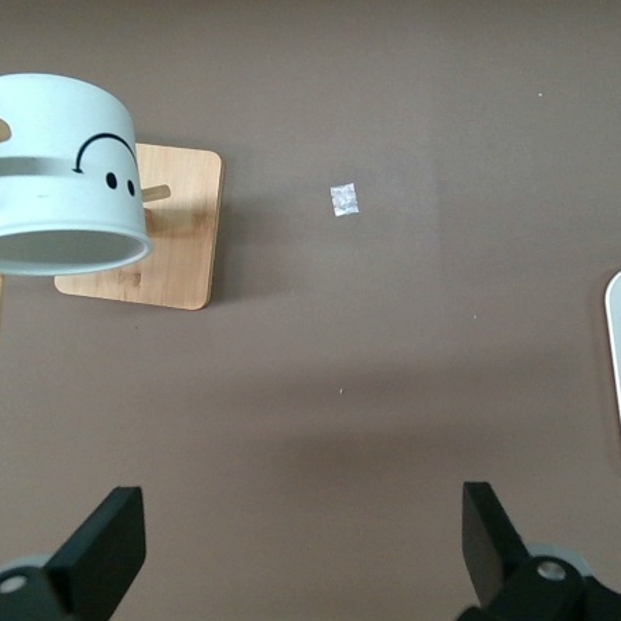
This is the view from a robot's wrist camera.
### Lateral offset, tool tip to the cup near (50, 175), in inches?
left by 5.2

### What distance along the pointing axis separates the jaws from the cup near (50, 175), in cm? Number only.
10.8

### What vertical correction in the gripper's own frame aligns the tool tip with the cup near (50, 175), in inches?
up by 4.3

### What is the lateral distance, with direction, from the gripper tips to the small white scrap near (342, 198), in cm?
right by 1.2

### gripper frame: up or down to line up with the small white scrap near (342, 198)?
up

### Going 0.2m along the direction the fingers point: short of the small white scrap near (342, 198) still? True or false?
true

